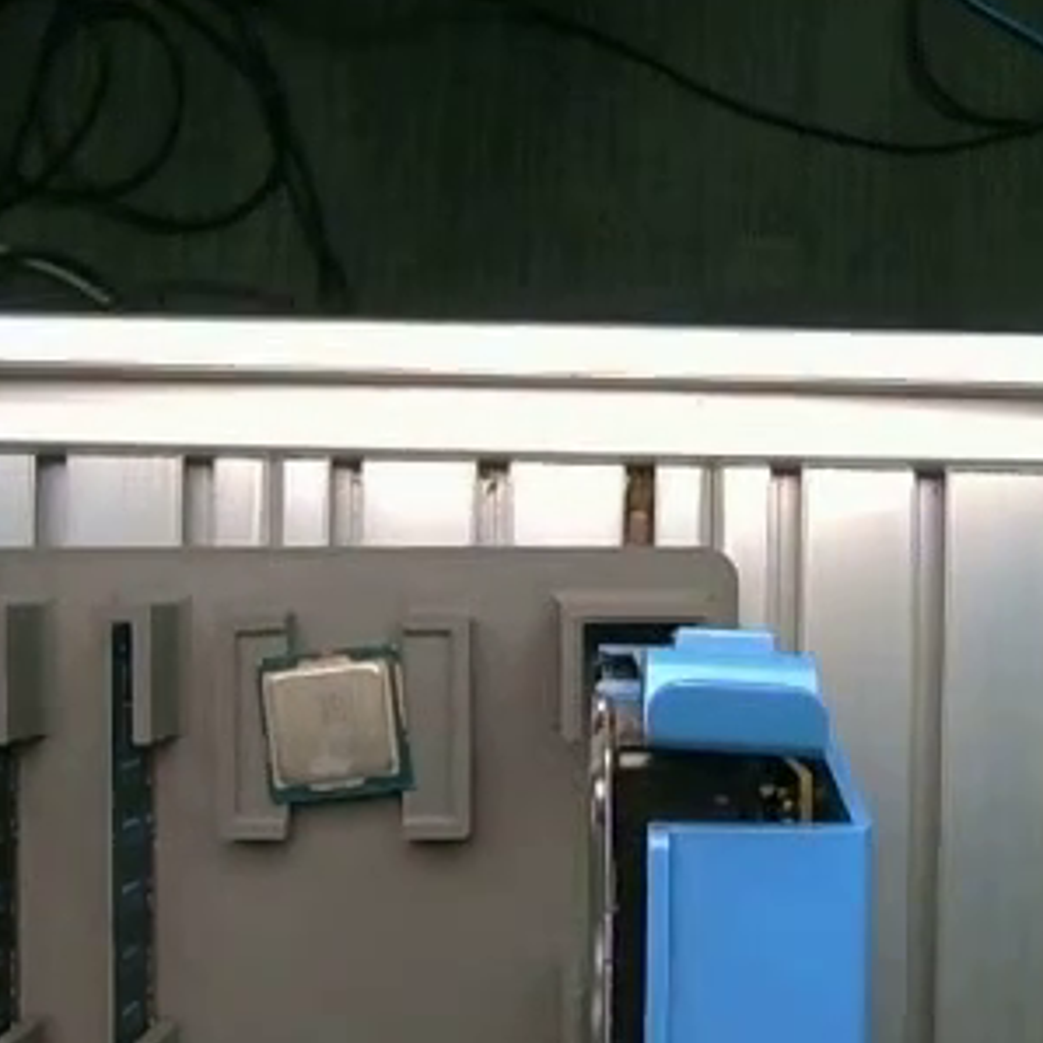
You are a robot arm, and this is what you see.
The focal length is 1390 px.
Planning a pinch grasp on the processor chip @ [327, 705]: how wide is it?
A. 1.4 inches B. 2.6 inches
A. 1.4 inches

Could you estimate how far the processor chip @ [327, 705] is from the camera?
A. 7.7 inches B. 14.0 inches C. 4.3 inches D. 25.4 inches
B. 14.0 inches

